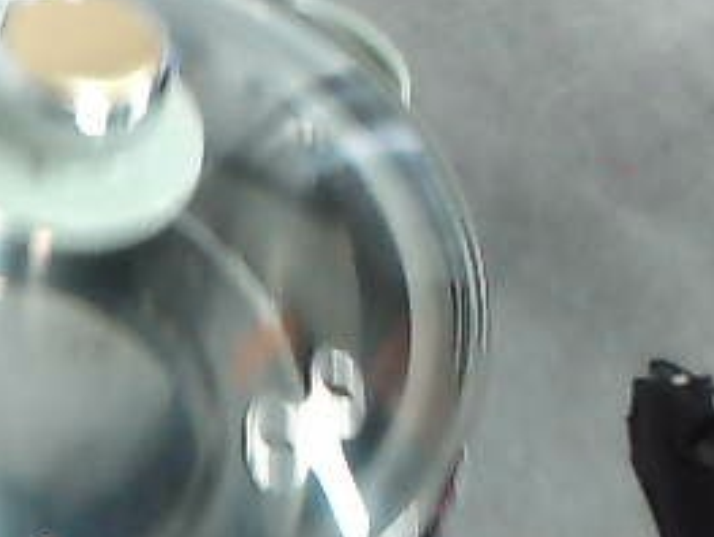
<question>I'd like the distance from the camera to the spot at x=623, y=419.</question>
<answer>It's 52.3 cm away.</answer>
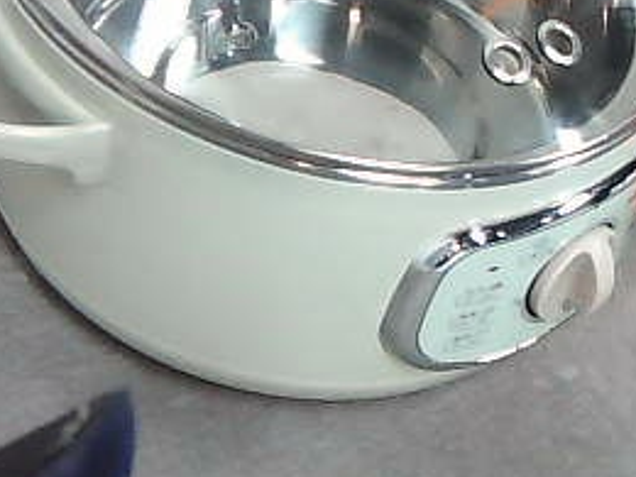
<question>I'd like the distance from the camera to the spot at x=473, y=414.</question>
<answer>It's 42.3 cm away.</answer>
